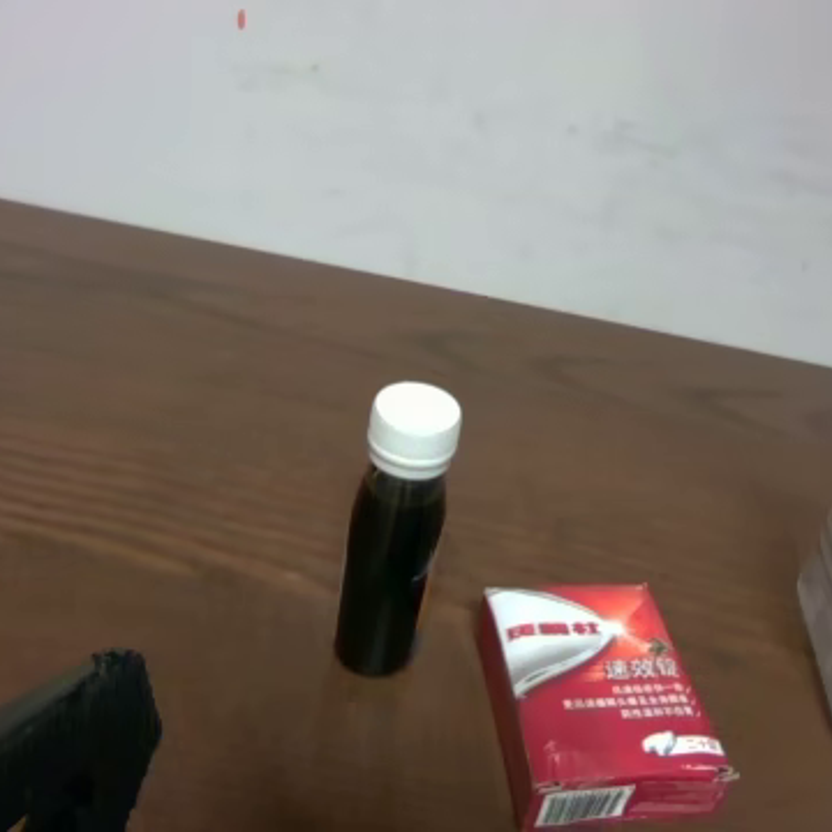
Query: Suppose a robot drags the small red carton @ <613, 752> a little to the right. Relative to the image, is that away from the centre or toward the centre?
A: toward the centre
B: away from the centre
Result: B
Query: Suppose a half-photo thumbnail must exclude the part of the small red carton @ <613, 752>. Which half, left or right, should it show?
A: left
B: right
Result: A
